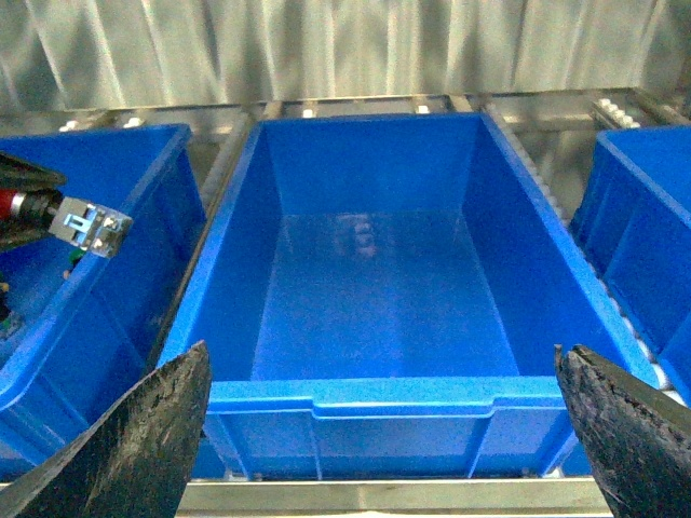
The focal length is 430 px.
Give me the depth of the spot at pixel (323, 478). In mm, please. -> 407 millimetres
Between the box at pixel (405, 408) and the spot at pixel (662, 495), what's the distance, in mm? -> 232 millimetres
Estimate how far from the lens the box at pixel (405, 408) is. In mm, please. -> 296 millimetres
What depth would a depth sensor at the camera report for the spot at pixel (662, 495), in mm? -> 72 millimetres
Please verify whether the lens is less than 170 millimetres from the spot at pixel (69, 377). -> nope
Find the distance between the spot at pixel (496, 419) and the camera. In mm, please. -> 330 millimetres
the depth at the spot at pixel (307, 335), in mm? -> 563 millimetres
